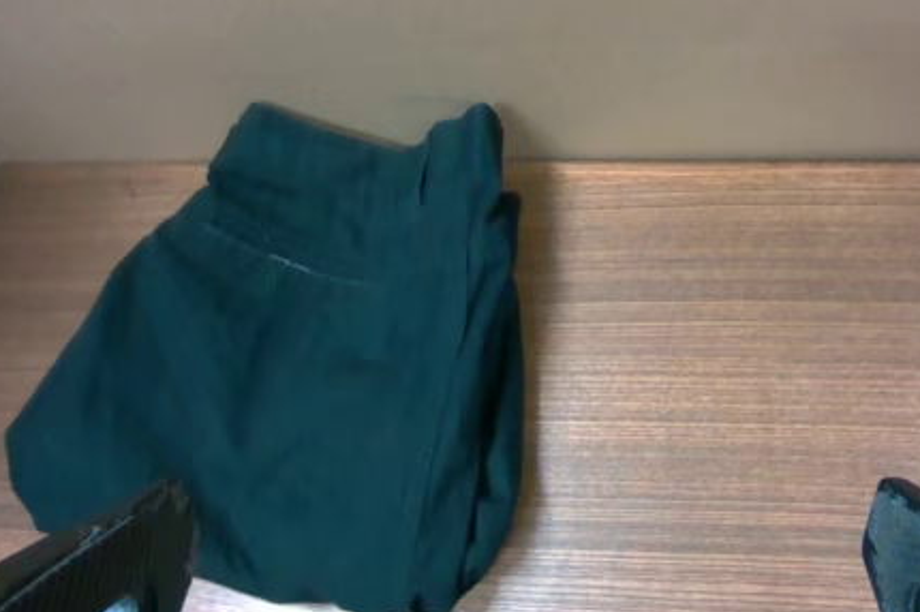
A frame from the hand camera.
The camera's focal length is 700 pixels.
how wide would u say the black fabric is
Report lengths in meters. A rough figure will do.

0.26

Find the distance between the black fabric and the camera. Report lengths in meters. A rough figure will do.

0.40

